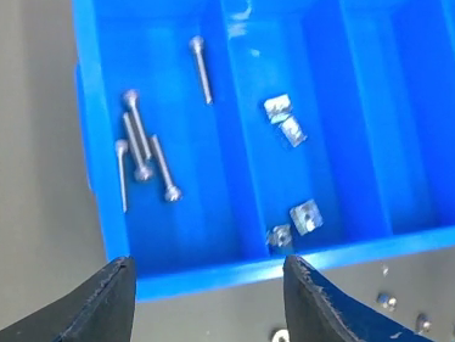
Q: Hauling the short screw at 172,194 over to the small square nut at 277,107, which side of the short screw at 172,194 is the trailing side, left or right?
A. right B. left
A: B.
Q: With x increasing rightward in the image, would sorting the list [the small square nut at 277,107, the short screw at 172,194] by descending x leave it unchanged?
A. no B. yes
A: B.
